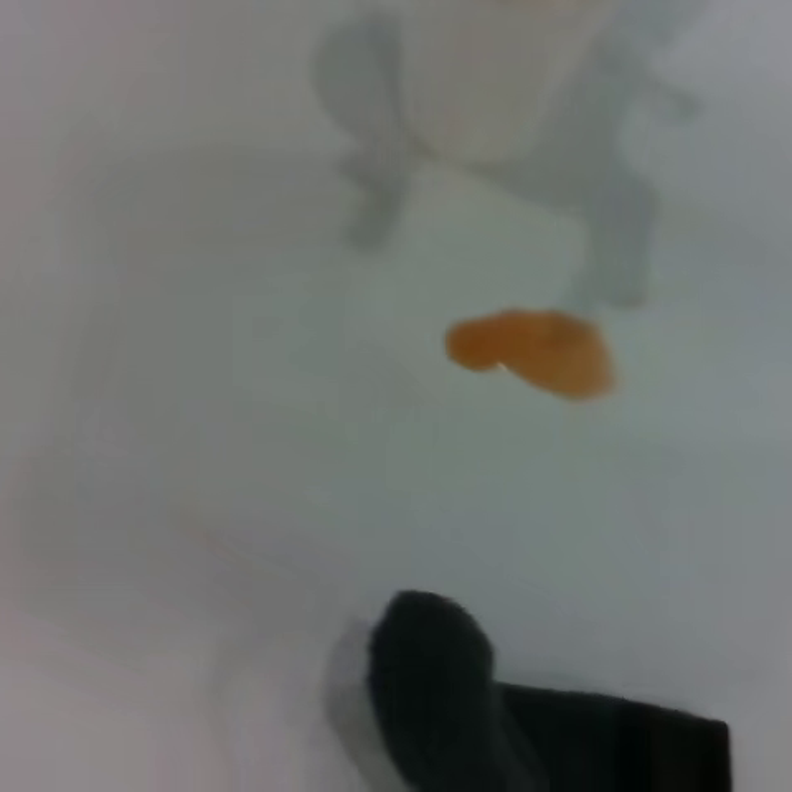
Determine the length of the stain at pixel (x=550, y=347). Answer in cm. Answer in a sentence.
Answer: The estimate for the length of the stain at pixel (x=550, y=347) is 5.2 centimetres.
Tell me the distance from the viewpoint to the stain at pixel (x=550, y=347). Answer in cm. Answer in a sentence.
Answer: Relative to the camera, the stain at pixel (x=550, y=347) sits at a depth of 32.1 centimetres.
